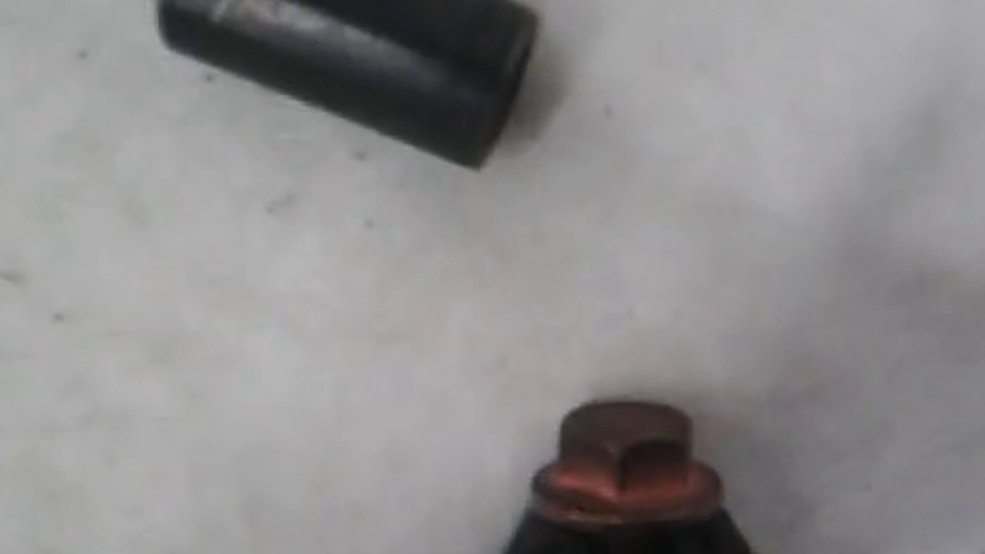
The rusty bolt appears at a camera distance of 10cm.
